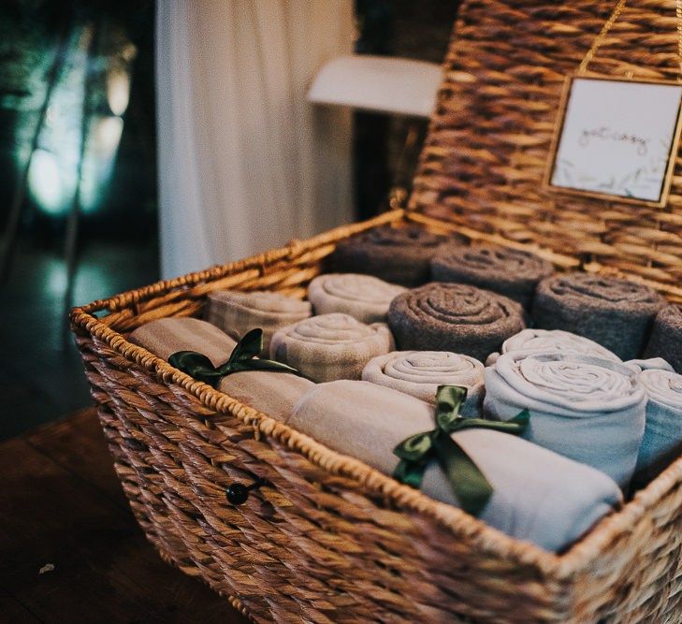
I want the one farther from the camera, the rolled blanket @ (504, 462) or the spot at (568, 10). -> the spot at (568, 10)
How much farther from the camera is the spot at (585, 105) than the green ribbon bow @ (452, 451)? -> approximately 43.6 centimeters
Which object has the greater depth, the black metal clasp or the spot at (564, 41)? -> the spot at (564, 41)
How far away from the viewer does the spot at (197, 517) sit? -> approximately 101.4 centimeters
Please determine how far apart the rolled blanket @ (504, 462) and the green ribbon bow @ (452, 451) are. -> approximately 4.2 centimeters
What distance separates the black metal clasp @ (241, 491) from the spot at (197, 517)? -> approximately 11.9 centimeters
